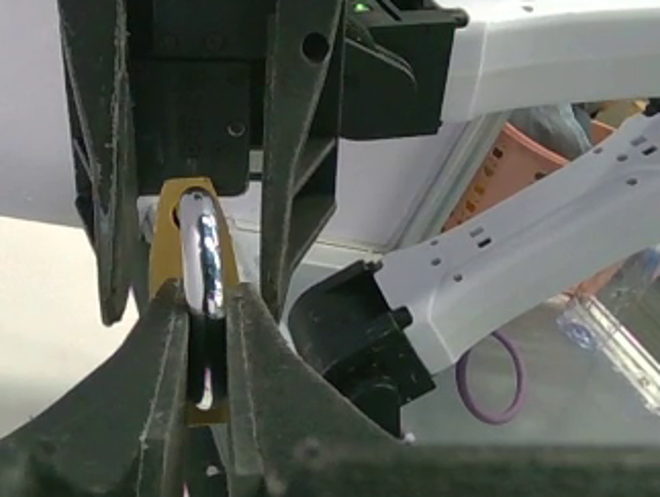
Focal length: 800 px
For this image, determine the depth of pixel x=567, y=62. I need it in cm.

38.6 cm

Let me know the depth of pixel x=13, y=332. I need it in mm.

536 mm

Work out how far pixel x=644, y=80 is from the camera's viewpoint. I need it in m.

0.409 m

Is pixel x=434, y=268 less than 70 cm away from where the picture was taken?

yes

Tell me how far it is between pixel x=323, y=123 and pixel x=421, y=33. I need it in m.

0.107 m

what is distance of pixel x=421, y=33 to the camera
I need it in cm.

34.5 cm

